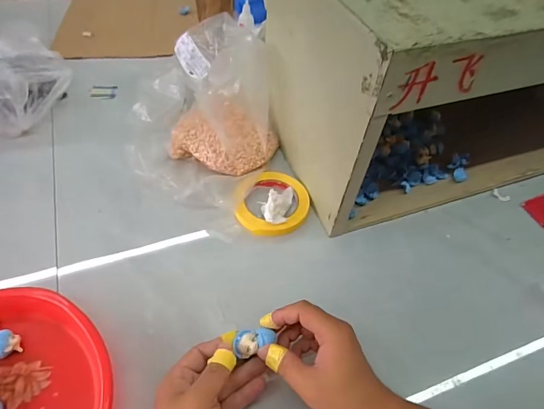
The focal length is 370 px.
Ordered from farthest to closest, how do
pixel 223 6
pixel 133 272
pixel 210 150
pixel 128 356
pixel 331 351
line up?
pixel 223 6 → pixel 210 150 → pixel 133 272 → pixel 128 356 → pixel 331 351

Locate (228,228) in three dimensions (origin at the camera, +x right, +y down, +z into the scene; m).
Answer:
(-0.063, 0.035, 0.540)

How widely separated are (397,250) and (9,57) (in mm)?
639

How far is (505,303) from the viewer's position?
0.481 m

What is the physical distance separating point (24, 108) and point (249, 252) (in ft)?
1.421

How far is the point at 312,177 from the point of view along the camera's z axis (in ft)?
1.785

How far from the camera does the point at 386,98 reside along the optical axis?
35.6 centimetres

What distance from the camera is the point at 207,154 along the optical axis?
0.578 metres

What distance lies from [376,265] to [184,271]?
258 mm

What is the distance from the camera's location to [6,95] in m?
0.576

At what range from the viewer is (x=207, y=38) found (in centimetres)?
62.4

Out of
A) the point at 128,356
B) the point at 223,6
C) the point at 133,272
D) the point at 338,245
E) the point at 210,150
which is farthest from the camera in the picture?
the point at 223,6

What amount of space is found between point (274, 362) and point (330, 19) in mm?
350

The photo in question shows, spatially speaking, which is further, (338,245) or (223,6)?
(223,6)

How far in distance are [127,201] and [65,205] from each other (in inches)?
3.31

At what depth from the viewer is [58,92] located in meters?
0.604

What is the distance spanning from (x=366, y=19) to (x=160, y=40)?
1.977 feet

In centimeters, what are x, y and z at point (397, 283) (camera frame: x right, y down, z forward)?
(16.8, 10.5, 49.8)

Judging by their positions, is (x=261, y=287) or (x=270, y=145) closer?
(x=261, y=287)

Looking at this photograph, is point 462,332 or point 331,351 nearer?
point 331,351

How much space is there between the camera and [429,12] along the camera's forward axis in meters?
0.361

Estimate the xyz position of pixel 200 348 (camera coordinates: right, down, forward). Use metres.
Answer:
(-0.072, 0.146, 0.379)

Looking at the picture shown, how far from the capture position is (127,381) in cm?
39.2
